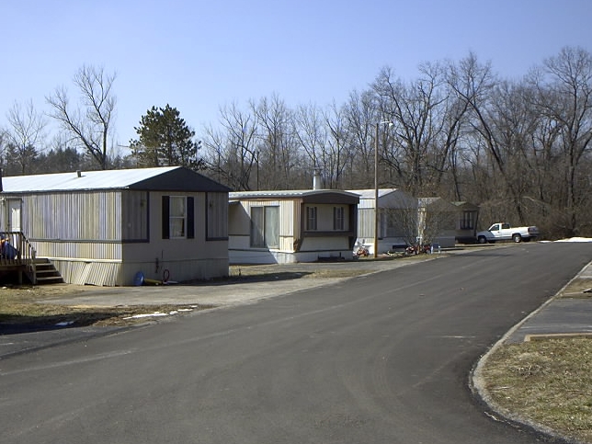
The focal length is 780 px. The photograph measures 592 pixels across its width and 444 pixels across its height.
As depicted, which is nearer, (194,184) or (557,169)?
(194,184)

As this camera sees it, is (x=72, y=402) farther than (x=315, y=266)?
No

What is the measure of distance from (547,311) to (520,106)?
60.0 m

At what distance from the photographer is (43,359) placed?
11.2 meters

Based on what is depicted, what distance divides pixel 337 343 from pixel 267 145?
58.1m

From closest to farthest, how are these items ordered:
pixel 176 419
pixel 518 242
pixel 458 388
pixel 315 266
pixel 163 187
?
pixel 176 419
pixel 458 388
pixel 163 187
pixel 315 266
pixel 518 242

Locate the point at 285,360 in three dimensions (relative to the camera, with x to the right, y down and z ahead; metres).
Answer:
(-0.15, 1.97, 11.02)

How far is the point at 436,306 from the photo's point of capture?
18525mm

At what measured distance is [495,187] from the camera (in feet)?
237

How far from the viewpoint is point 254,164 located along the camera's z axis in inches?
2733

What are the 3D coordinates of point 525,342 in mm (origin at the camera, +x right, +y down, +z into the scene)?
(3581, 1885, 12345)

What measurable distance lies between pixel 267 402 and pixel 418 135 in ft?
213

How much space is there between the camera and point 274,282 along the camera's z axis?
26.0 m

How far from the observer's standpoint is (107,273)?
2483 cm

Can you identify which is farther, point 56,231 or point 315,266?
point 315,266

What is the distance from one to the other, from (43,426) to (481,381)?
17.1ft

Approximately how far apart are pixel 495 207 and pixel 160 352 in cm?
5951

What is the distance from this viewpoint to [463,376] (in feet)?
33.0

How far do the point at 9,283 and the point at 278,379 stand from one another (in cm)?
1749

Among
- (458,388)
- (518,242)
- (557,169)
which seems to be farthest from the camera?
(557,169)

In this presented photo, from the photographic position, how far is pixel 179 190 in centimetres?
2642

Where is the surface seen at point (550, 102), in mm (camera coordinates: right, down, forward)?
(22968, -10811, 71859)

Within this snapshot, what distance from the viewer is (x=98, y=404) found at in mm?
8195
